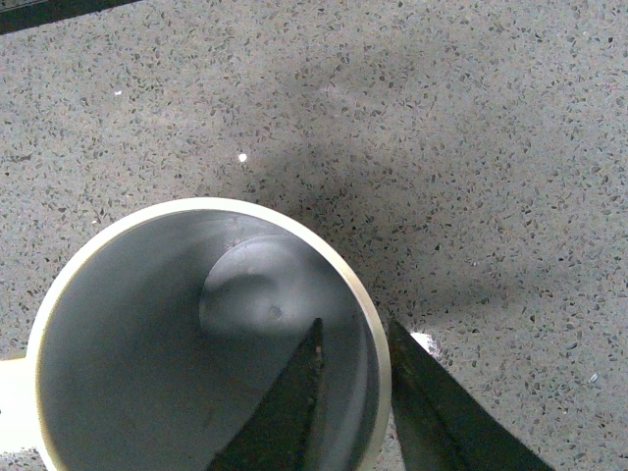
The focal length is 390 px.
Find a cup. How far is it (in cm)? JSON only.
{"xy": [103, 378], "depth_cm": 10.4}
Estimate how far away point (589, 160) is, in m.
0.173
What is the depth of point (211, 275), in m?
0.179
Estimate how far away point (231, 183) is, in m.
0.184
